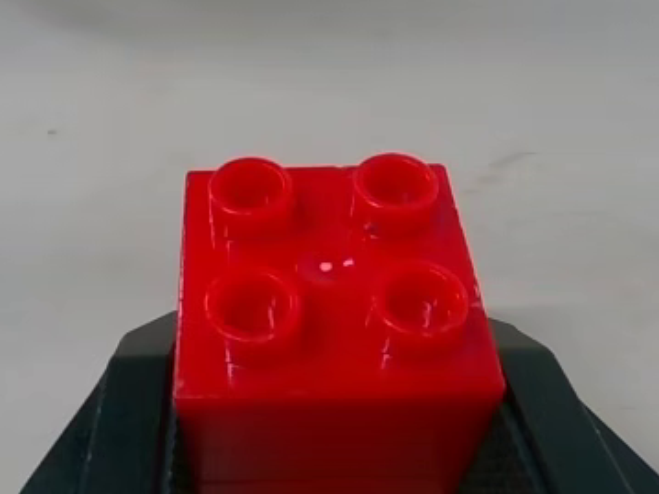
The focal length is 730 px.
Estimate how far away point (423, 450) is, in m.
0.07
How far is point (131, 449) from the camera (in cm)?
6.4
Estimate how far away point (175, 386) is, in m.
0.07
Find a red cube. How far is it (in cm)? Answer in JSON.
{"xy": [336, 384], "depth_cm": 6.8}
